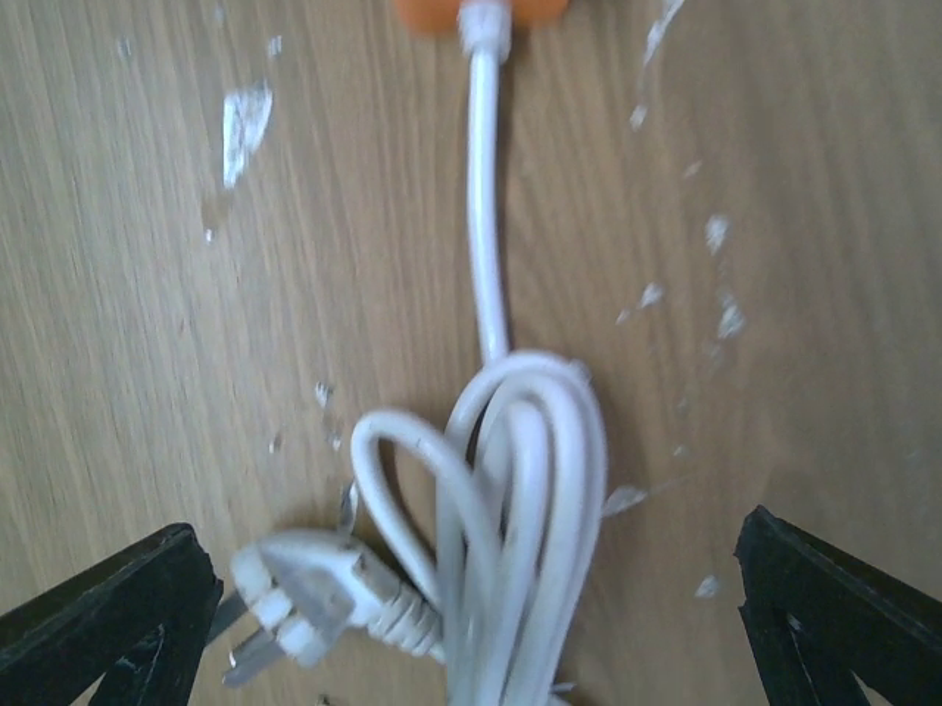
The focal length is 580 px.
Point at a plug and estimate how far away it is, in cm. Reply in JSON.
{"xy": [312, 584], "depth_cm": 14.5}
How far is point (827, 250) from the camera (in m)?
0.160
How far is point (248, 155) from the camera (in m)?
0.160
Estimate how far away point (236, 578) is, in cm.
13.9
